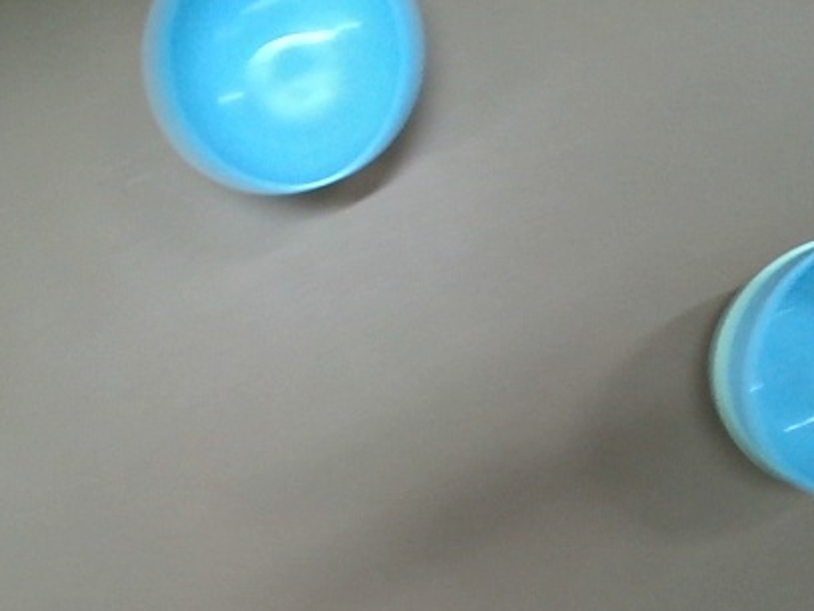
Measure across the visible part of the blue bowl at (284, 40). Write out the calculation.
Real size ≈ 14.4 cm
Opposite edges: (144, 61), (421, 61)
Apparent size = 421 − 144 = 277 px
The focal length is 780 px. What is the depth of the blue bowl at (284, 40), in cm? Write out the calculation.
Depth = focal length × real size / apparent size = 780 × 14.4 / 277 = 40.5 cm
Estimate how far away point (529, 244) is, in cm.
45.2
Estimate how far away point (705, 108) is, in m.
0.44
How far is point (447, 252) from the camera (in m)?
0.46
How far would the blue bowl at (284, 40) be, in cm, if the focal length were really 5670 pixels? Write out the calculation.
Depth = focal length × real size / apparent size = 5670 × 14.4 / 277 = 294.8 cm
